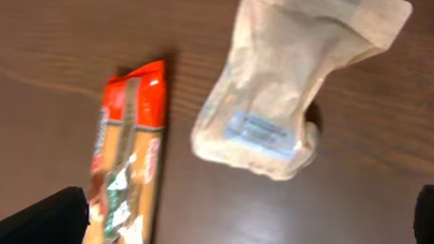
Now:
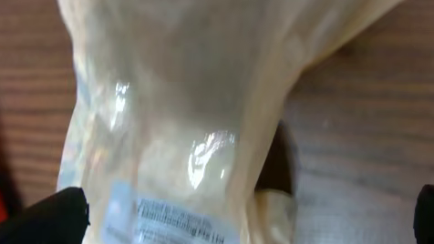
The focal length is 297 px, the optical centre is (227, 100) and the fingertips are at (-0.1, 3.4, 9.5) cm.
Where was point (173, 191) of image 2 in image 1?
[266, 114]
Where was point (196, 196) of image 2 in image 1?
[276, 117]
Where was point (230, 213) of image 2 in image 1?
[291, 125]
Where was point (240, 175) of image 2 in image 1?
[299, 109]
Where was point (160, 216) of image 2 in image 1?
[258, 123]
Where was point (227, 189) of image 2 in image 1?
[292, 116]
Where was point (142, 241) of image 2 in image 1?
[246, 133]
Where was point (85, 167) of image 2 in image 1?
[220, 103]
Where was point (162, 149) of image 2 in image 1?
[266, 95]
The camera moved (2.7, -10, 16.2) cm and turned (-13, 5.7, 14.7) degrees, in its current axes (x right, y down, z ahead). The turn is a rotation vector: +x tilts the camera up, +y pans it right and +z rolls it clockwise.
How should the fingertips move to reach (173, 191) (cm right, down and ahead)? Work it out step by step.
In image 1: (266, 114)
Lens distortion: small
Corrected for the turn = (266, 114) rotated by (13, -5.7, -14.7) degrees = (230, 40)
Shift in y = 40 - 191 = -151 px
Pixels from centre = 40 - 100 = -60 px
Depth = (focal length * move down - pixels from centre * move ahead) / shift = (297 * (-10) - (-60) * 16.2) / (-151) = (-2970 - (-972)) / (-151) = -1998 / (-151) = 13.2 cm
Right of the camera = (x - centre x) * depth / focal length = (173 - 227) * 13.2 / 297 = -2.4 cm
Down from the camera = (y - centre y) * depth / focal length = (191 - 100) * 13.2 / 297 = 4.0 cm
From the fingertips = (right, down, depth) - fingertips = (-2.4, 4.0, 13.2) - (-0.1, 3.4, 9.5) = (-2.3, 0.6, 3.7) cm
Is that point where the fingertips would close? no
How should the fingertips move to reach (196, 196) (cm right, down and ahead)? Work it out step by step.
In image 1: (276, 117)
Lens distortion: small
Corrected for the turn = (276, 117) rotated by (13, -5.7, -14.7) degrees = (241, 41)
Shift in y = 41 - 196 = -155 px
Pixels from centre = 41 - 100 = -59 px
Depth = (focal length * move down - pixels from centre * move ahead) / shift = (297 * (-10) - (-59) * 16.2) / (-155) = (-2970 - (-955.8)) / (-155) = -2014.2 / (-155) = 13.0 cm
Right of the camera = (x - centre x) * depth / focal length = (196 - 227) * 13.0 / 297 = -1.4 cm
Down from the camera = (y - centre y) * depth / focal length = (196 - 100) * 13.0 / 297 = 4.2 cm
From the fingertips = (right, down, depth) - fingertips = (-1.4, 4.2, 13.0) - (-0.1, 3.4, 9.5) = (-1.3, 0.8, 3.5) cm
Is that point where the fingertips would close? no
